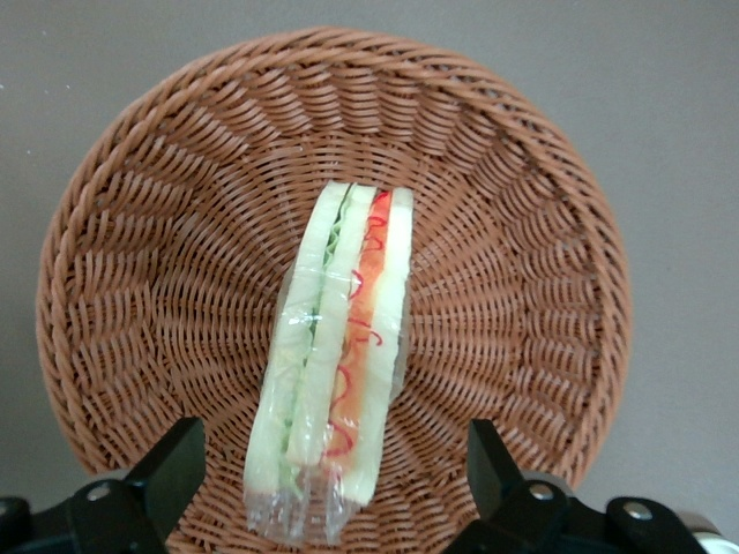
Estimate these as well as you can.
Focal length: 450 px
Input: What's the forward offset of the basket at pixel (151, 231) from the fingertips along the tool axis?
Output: 9 cm.
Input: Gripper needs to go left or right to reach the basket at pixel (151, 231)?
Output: Left.
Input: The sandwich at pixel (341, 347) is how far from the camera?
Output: 17 cm.
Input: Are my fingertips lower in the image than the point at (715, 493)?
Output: No.
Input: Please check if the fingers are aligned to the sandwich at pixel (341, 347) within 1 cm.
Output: No.
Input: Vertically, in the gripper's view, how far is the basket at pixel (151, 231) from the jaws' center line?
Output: 7 cm up.
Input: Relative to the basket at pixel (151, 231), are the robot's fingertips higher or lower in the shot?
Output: Lower.
